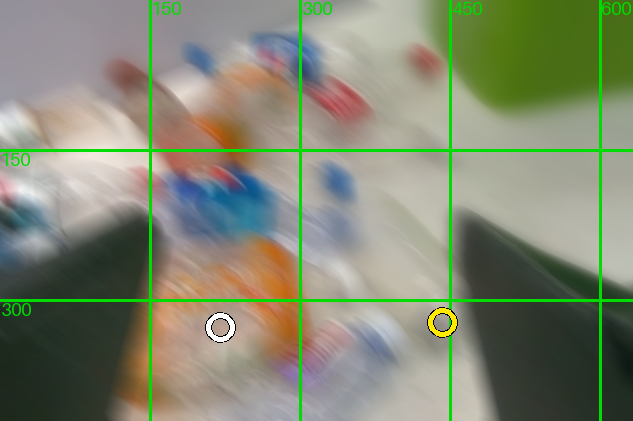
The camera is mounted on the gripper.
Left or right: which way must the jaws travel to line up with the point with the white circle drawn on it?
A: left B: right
A: left
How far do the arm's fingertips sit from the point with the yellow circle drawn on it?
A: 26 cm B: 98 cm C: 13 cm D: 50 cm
A: 26 cm
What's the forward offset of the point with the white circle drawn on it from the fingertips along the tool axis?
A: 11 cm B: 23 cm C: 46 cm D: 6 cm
D: 6 cm
